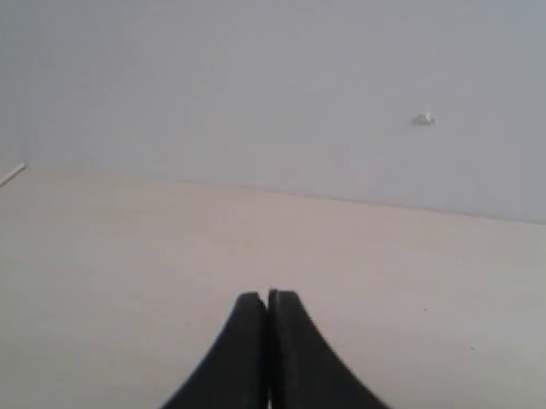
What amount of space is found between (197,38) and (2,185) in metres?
0.299

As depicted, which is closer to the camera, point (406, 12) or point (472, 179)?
point (406, 12)

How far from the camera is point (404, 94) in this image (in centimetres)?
63.8

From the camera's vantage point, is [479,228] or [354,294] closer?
[354,294]

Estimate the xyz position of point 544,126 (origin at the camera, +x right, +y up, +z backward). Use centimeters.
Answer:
(32.4, 9.4, -64.8)

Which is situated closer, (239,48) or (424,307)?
(424,307)

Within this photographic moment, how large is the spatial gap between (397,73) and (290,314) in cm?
56.8

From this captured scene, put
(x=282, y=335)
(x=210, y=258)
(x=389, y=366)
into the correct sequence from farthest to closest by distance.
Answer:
(x=210, y=258), (x=389, y=366), (x=282, y=335)

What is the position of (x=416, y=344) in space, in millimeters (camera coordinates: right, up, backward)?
(122, -119, -461)

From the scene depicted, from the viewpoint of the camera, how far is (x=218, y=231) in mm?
601

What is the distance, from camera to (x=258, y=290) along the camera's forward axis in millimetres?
507

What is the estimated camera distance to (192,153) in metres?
0.688

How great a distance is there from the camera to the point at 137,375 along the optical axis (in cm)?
39.7

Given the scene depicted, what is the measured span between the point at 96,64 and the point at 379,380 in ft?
1.559

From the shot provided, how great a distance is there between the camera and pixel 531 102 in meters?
0.634

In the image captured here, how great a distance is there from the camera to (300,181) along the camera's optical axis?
701mm

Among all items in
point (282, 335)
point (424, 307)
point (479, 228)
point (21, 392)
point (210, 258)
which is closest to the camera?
point (282, 335)

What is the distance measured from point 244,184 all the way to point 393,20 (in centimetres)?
27.3

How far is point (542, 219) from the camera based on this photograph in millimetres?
710

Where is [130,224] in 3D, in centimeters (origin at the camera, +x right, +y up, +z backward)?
(-16.0, -2.2, -59.6)

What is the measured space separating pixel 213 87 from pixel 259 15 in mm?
100

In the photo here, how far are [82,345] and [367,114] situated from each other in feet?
1.361

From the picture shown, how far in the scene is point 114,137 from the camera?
0.683 m
